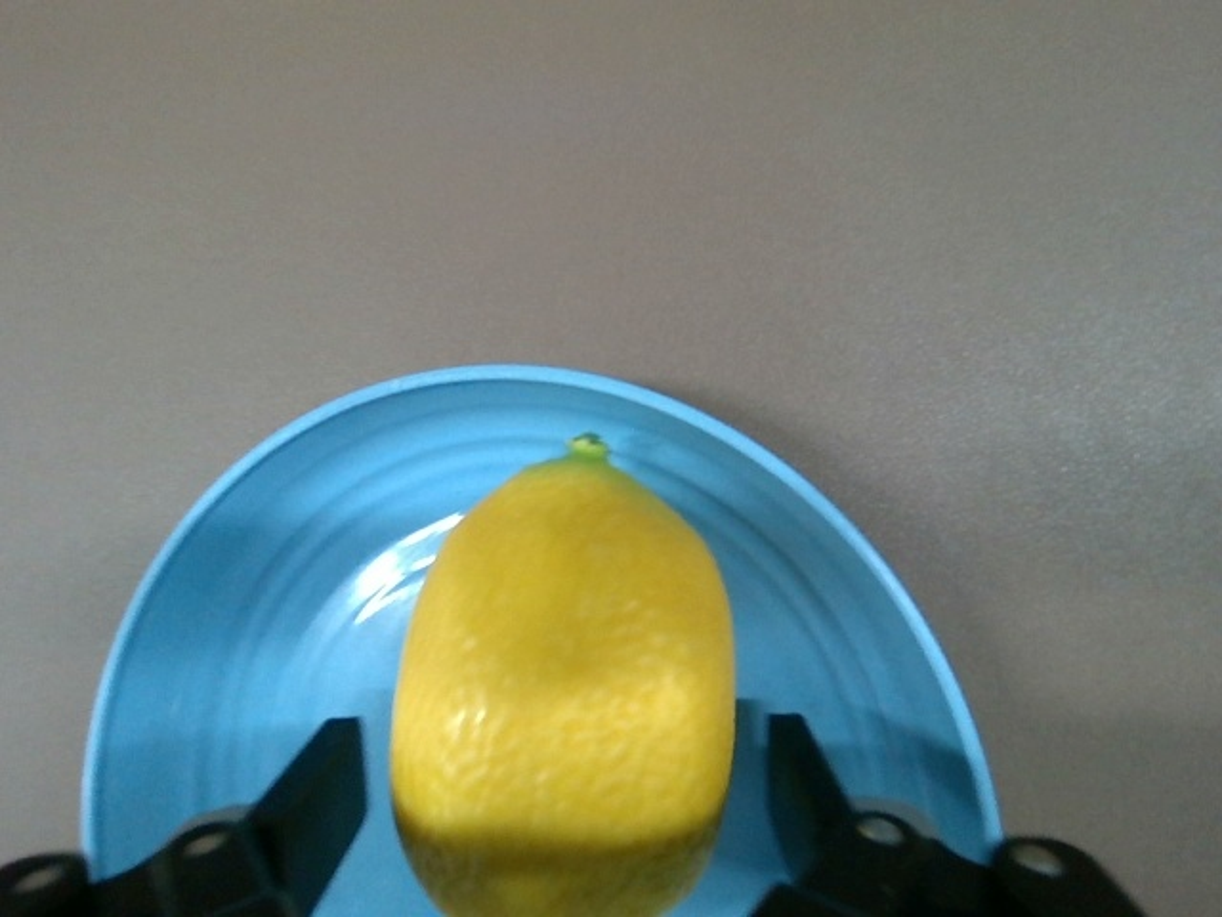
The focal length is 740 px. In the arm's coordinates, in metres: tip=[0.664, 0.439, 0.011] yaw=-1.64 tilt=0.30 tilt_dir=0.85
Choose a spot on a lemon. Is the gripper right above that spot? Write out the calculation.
Lemon: at (568, 677)
Spot straight below the gripper: (567, 730)
Offset right in the image ≈ 0.015 m
Offset up in the image ≈ 0.023 m
Image right, in the arm's axes = (cos(yaw), sin(yaw)) = (cos(-1.64), sin(-1.64)) = (-0.069, -0.998)
Image up, in the arm's axes = (-sin(yaw), cos(yaw)) = (0.998, -0.069)
Move = offset right * image right + offset up * image up = 0.015 * (-0.069, -0.998) + 0.023 * (0.998, -0.069) = (0.022, -0.017) m
New position = tip + move = (0.664, 0.439) + (0.022, -0.017) = (0.686, 0.422) m
Length of the move = sqrt(0.022^2 + (-0.017)^2) = 0.028 m
Lined up (within 0.02 m)? 0.028 >= 0.02, so no
